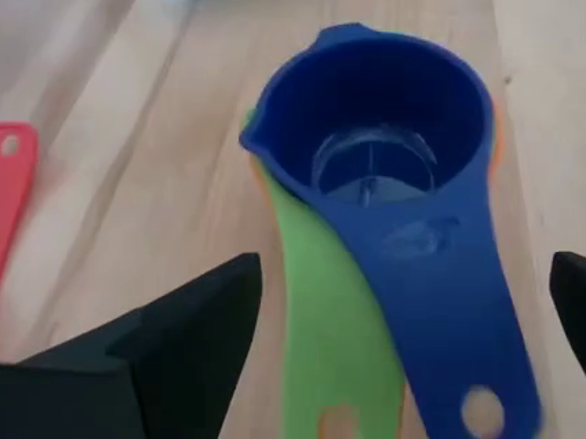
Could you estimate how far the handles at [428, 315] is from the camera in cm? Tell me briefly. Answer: It's 11.0 cm away.
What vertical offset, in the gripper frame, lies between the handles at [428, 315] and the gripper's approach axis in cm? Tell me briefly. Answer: I'd say 1.1 cm down.
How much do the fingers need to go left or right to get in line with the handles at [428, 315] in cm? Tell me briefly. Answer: About 0.6 cm right, I think.
